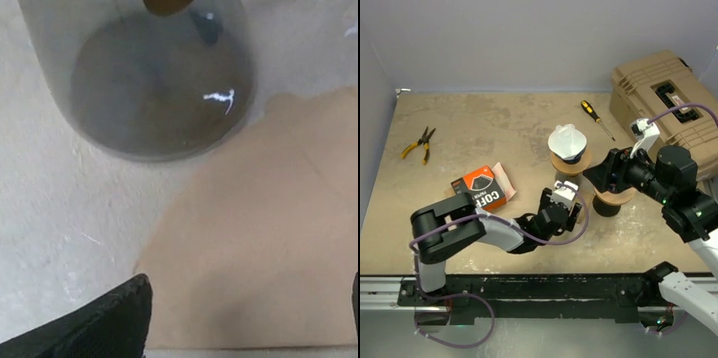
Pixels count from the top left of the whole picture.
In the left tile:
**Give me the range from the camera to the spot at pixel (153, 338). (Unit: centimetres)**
Somewhere near 18.5 centimetres.

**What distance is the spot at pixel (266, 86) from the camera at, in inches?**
Its depth is about 8.6 inches.

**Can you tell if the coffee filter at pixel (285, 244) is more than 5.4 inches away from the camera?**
Yes

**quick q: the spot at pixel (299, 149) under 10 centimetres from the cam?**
No

